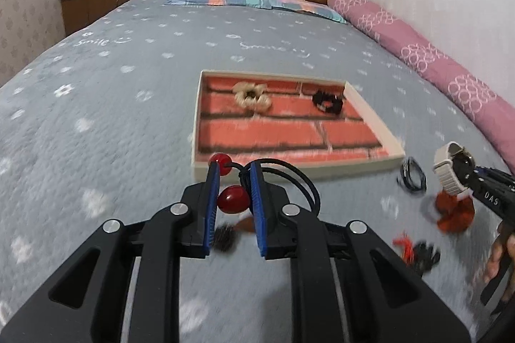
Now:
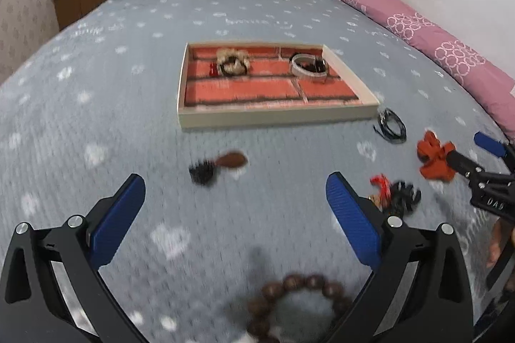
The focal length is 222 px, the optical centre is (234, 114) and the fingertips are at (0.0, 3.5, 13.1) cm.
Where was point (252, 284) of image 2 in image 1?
out of view
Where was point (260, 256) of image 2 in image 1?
[282, 330]
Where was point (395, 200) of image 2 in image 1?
[416, 264]
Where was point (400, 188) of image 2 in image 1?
[420, 251]
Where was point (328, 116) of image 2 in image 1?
[354, 170]
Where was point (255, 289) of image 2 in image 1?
out of view
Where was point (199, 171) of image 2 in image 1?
[217, 236]
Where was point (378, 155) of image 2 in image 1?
[401, 211]
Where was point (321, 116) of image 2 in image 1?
[348, 170]
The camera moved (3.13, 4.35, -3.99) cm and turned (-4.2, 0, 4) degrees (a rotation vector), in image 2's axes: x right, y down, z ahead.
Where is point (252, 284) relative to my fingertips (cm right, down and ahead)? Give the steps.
Match in image 1: out of view, so can't triangulate
Depth by eye ≈ 15.3 cm
Right of the camera ≈ 1.6 cm
Down from the camera ≈ 15.1 cm
From the fingertips = (right, down, depth) − fingertips = (1.6, 15.1, 15.3) − (0.0, 3.5, 13.1) = (1.6, 11.6, 2.2) cm
Would closing now pinch that exact spot? no
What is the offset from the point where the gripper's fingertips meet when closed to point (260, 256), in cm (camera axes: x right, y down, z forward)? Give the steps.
Match in image 1: (282, 330)
Lens distortion: too large to triangulate
Depth by eye ≈ 17.6 cm
Right of the camera ≈ 2.4 cm
Down from the camera ≈ 13.4 cm
From the fingertips = (right, down, depth) − fingertips = (2.4, 13.4, 17.6) − (0.0, 3.5, 13.1) = (2.4, 9.9, 4.5) cm
Would closing now pinch that exact spot? no
